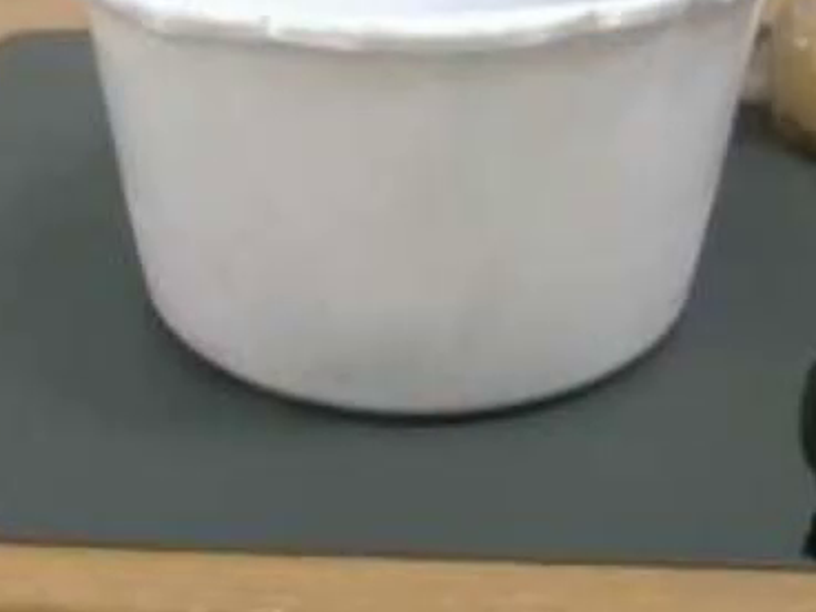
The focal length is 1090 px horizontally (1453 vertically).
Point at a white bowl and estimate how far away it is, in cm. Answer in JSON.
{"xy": [424, 80], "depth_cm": 26.8}
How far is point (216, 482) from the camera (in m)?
0.316
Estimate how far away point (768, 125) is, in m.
0.486
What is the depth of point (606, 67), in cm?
27.9
